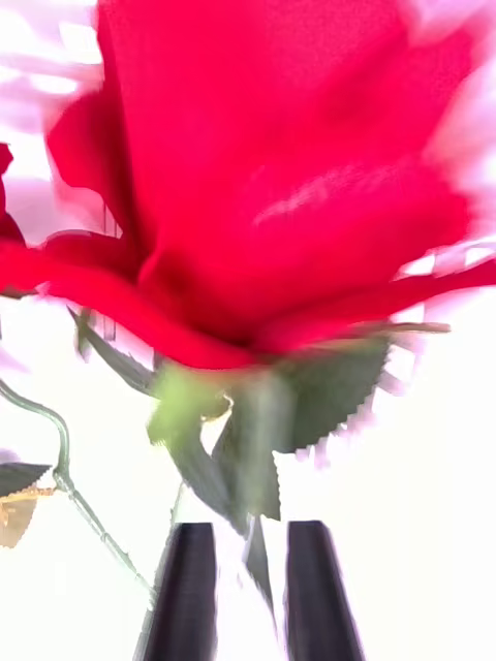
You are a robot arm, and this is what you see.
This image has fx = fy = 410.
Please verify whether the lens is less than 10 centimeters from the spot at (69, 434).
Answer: No.
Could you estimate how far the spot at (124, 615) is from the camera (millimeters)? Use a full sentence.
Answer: Looking through the camera, the spot at (124, 615) is about 232 millimeters away.
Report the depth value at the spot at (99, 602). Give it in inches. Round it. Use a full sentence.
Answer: The spot at (99, 602) is at a depth of 9 inches.
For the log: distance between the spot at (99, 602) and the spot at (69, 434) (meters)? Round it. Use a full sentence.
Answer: The spot at (99, 602) and the spot at (69, 434) sit about 0.11 meters from each other.
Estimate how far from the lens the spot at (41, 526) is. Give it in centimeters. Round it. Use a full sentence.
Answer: The spot at (41, 526) sits 20 centimeters from the camera.
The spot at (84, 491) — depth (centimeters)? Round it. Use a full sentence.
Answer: The spot at (84, 491) is at a depth of 20 centimeters.
